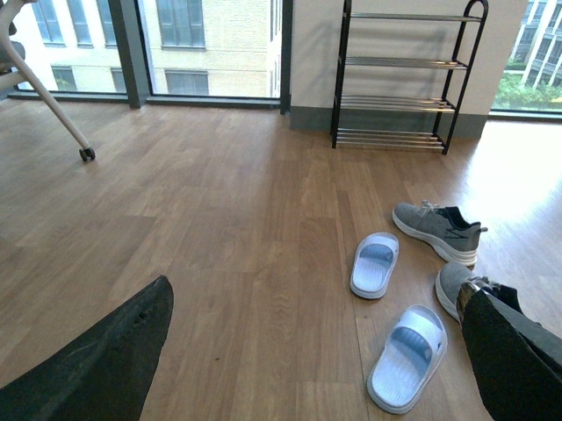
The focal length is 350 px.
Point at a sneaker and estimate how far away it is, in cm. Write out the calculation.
Position in the image: (442, 227)
Endpoints: (406, 203), (476, 250)
Apparent size = √((476 - 406)² + (250 - 203)²) = 84 px
Physical size ≈ 22.3 cm
Distance = focal length · physical size / apparent size = 350 · 22.3 / 84 = 92.9 cm
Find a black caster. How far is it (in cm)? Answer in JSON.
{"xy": [86, 153], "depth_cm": 135.9}
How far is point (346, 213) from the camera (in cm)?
104.3
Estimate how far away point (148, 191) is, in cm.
114.6
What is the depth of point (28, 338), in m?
0.651
